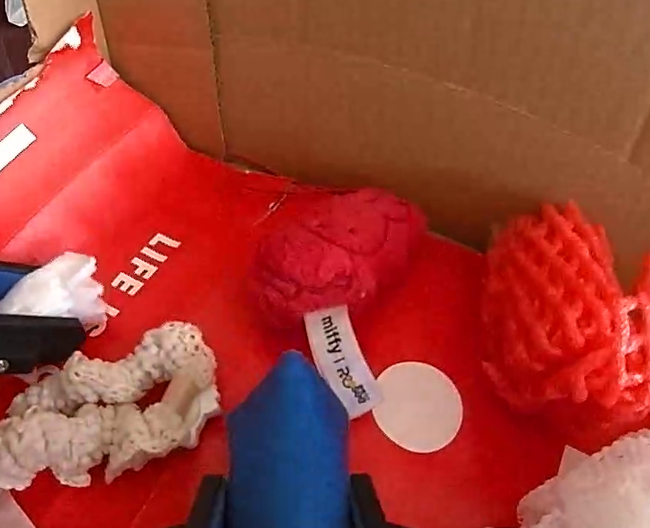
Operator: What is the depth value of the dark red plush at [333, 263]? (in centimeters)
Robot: 14 cm.
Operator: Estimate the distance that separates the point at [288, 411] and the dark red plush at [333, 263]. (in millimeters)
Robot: 51 mm.
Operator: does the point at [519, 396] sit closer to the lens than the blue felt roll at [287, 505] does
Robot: No.
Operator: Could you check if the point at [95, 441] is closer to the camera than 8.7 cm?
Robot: No.
